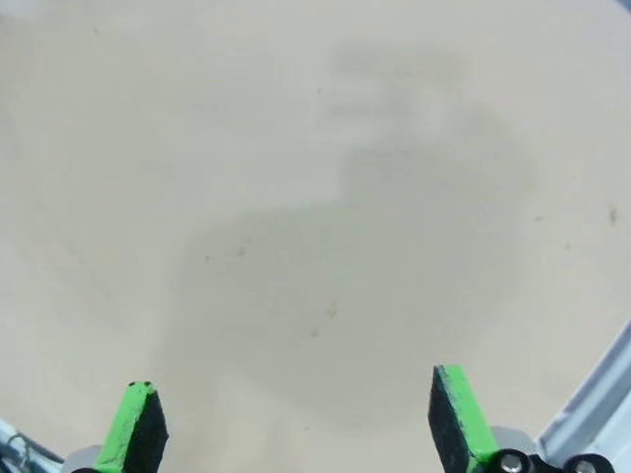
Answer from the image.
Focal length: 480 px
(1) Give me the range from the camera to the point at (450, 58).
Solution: 11.7 in
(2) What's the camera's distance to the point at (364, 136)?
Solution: 12.3 in
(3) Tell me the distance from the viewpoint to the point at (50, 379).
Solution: 14.6 in
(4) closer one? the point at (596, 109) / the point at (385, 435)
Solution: The point at (596, 109)
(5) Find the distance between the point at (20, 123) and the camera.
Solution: 12.4 in
